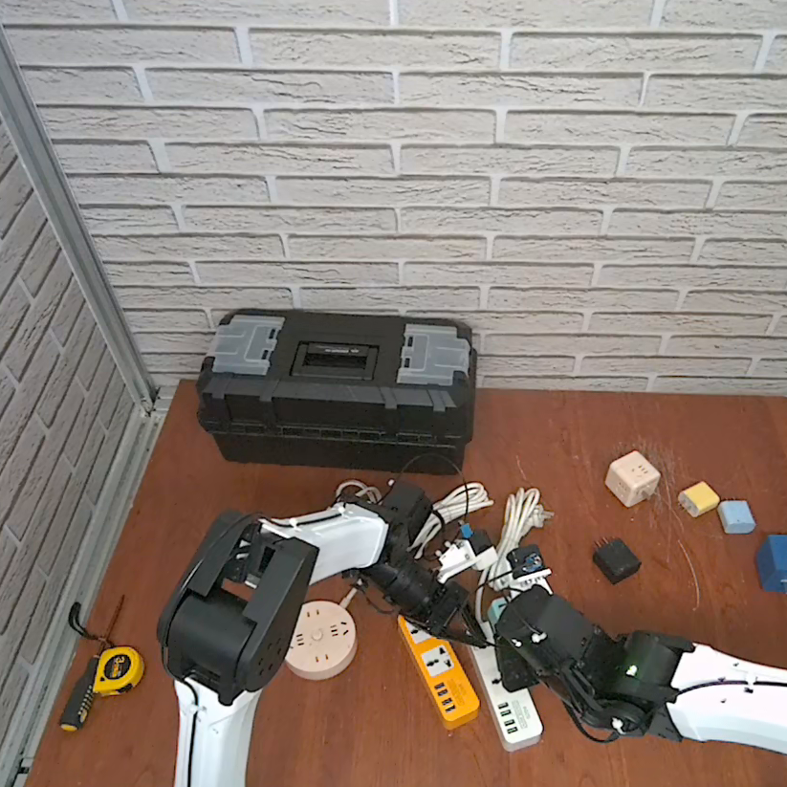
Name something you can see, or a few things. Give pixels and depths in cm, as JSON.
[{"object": "black plastic toolbox", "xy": [329, 392], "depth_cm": 100.0}]
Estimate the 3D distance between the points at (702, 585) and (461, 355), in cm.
48.7
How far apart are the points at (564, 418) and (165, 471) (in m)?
0.68
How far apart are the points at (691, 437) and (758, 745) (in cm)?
72.8
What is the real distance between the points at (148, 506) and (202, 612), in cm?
60.0
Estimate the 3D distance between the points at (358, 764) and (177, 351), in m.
0.76
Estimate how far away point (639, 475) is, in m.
1.06
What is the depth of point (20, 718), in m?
0.92
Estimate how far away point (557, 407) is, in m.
1.22
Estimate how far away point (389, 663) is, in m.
0.92
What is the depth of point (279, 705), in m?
0.89
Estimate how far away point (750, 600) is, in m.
0.99
